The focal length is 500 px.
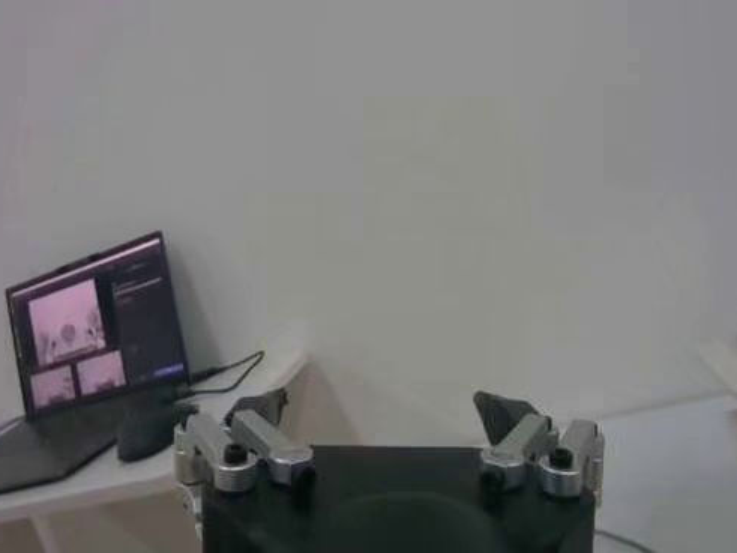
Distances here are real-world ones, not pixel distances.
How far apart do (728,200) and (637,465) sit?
0.340 m

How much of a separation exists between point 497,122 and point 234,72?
39.0 centimetres

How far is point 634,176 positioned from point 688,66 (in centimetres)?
13.8

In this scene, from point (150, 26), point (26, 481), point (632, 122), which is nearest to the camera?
point (26, 481)

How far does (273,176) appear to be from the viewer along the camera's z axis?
744 mm

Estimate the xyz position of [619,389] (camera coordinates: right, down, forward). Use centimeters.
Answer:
(34.5, 15.6, 67.7)

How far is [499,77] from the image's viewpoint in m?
0.643

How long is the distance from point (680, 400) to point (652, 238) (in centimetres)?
22.3

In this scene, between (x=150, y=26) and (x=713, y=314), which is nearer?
(x=713, y=314)

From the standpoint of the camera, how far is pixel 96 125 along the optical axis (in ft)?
2.637

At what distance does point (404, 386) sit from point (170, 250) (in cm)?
44.0

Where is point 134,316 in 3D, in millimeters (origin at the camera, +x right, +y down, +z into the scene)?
(-384, 65, 803)

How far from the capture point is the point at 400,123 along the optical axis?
2.249 ft

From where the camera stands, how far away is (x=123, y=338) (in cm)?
80.8

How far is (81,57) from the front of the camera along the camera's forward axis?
0.789 meters

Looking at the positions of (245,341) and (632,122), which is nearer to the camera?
(632,122)

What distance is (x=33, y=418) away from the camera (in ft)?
2.842

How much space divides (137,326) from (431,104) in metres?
0.575

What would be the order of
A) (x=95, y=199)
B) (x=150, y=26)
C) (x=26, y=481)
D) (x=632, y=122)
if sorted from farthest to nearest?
1. (x=95, y=199)
2. (x=150, y=26)
3. (x=632, y=122)
4. (x=26, y=481)

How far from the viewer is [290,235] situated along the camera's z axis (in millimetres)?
755

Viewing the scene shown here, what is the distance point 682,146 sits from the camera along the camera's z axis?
1.992 ft

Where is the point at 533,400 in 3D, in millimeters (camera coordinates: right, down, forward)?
(237, 178, 708)

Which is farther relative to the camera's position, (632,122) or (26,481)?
(632,122)
